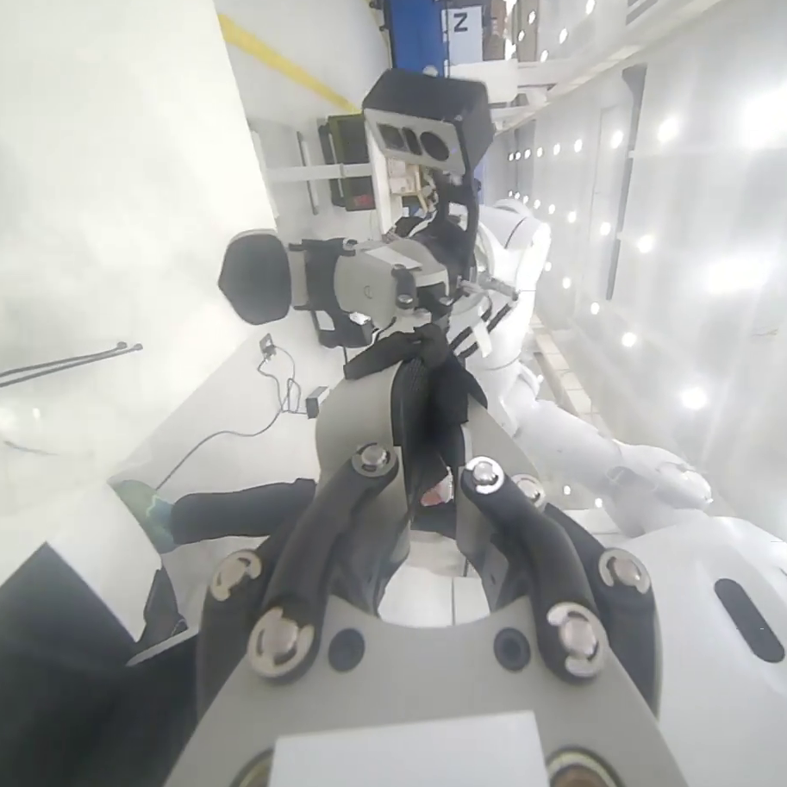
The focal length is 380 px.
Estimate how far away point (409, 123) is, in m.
0.206
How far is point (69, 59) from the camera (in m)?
0.290
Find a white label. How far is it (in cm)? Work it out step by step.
Position in the image: (407, 771)
Edges: (269, 772), (546, 772)
Apparent size = 546 - 269 = 277 px
Real size ~ 3.2 cm
Distance = focal length * real size / apparent size = 380 * 3.2 / 277 = 4.4 cm
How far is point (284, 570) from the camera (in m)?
0.069
